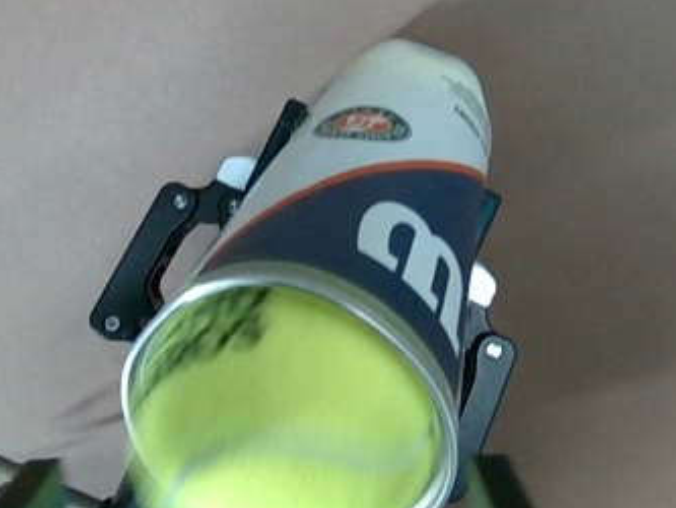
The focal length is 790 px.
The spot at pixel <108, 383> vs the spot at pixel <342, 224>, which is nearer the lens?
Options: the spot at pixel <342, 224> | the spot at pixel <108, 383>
the spot at pixel <342, 224>
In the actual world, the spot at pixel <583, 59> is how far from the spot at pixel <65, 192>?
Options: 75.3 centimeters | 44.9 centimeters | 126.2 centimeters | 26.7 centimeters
26.7 centimeters
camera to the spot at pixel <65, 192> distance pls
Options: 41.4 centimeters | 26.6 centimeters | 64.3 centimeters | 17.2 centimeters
41.4 centimeters
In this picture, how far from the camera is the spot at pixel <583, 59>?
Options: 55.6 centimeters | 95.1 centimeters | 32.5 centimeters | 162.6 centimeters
32.5 centimeters
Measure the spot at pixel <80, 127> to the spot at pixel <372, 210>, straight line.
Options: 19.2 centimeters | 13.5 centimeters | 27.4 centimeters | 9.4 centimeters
27.4 centimeters
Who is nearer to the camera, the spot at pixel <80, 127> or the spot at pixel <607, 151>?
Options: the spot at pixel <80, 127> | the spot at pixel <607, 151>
the spot at pixel <607, 151>
